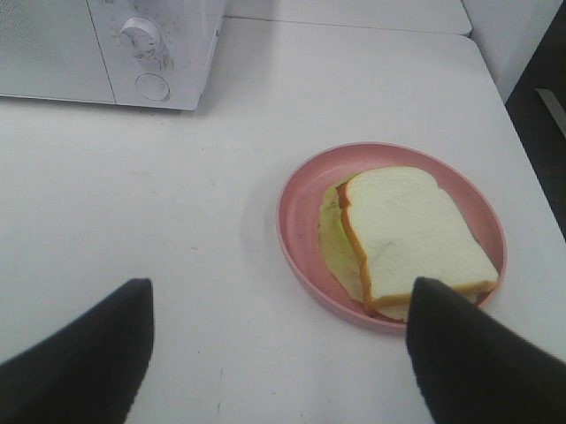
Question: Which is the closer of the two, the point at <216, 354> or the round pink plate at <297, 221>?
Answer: The point at <216, 354>.

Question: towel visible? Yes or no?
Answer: No.

